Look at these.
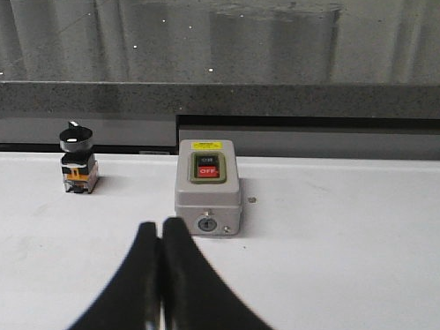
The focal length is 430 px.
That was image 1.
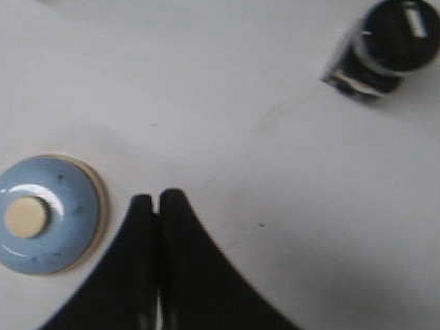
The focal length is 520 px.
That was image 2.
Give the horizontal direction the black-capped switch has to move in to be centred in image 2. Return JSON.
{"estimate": "left"}
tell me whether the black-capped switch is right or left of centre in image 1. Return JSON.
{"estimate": "left"}
